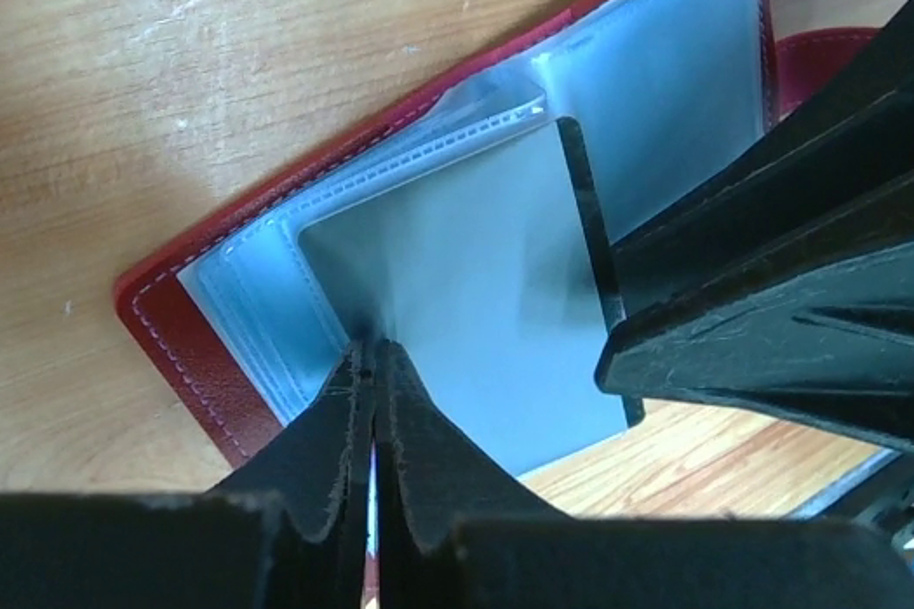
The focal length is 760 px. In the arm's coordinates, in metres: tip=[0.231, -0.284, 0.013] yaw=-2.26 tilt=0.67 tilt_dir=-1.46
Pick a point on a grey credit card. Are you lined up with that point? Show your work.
Grey credit card: pixel (460, 267)
Going straight down, the gripper lands at: (350, 334)
Error right in the image ≈ 0.017 m
Error up in the image ≈ 0.017 m
Image right, in the arm's axes = (cos(yaw), sin(yaw)) = (cos(-2.26), sin(-2.26)) = (-0.636, -0.772)
Image up, in the arm's axes = (-sin(yaw), cos(yaw)) = (0.772, -0.636)
Move = error right · image right + error up · image up = 0.017 · (-0.636, -0.772) + 0.017 · (0.772, -0.636) = (0.002, -0.024) m
Goal = tip + move = (0.231, -0.284) + (0.002, -0.024) = (0.233, -0.308) m
Distance to move = √(0.002² + (-0.024)²) = 0.024 m
Lined up (within 0.02 m)? 0.024 ≥ 0.02, so no
